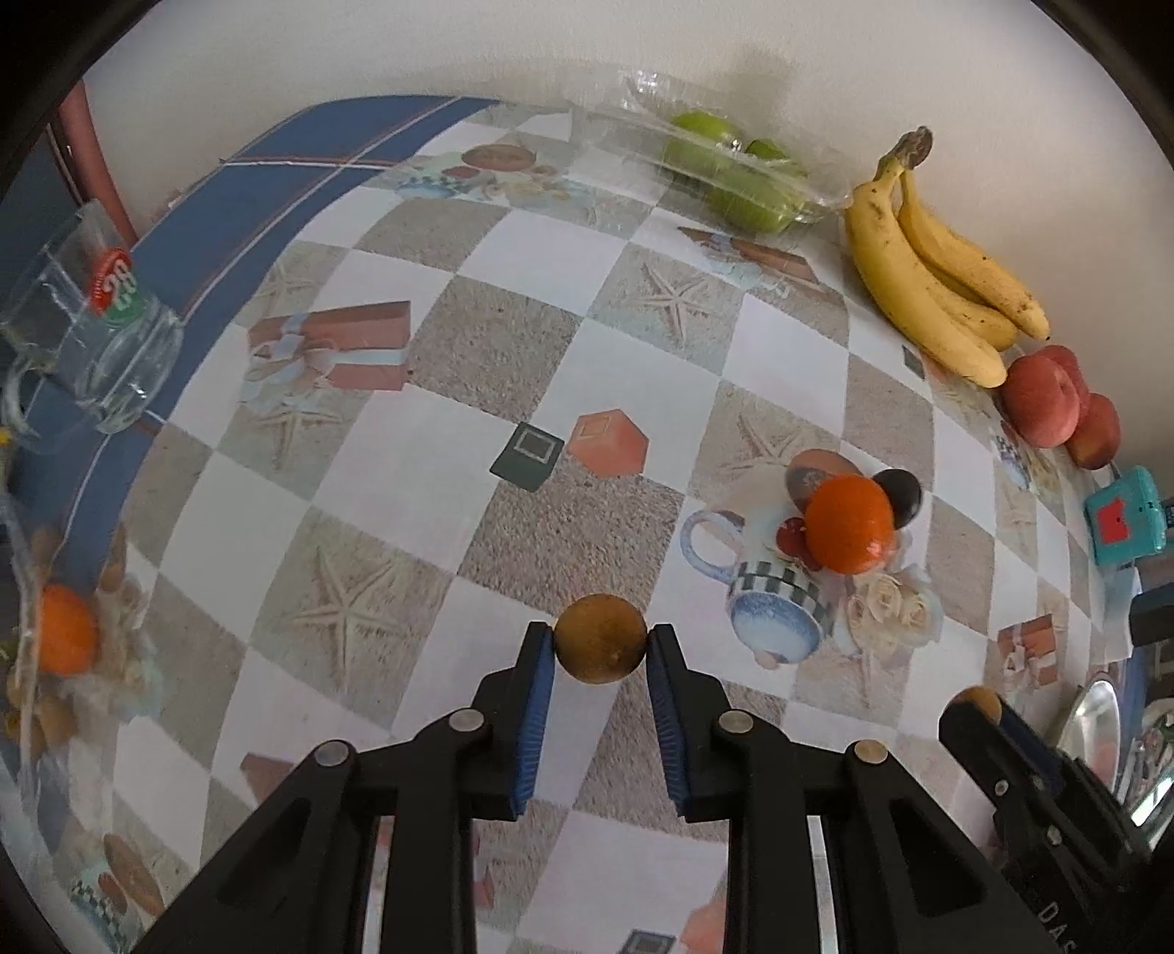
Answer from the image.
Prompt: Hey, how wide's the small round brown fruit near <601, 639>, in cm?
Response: 2.5

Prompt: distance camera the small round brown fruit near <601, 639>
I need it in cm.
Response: 11.4

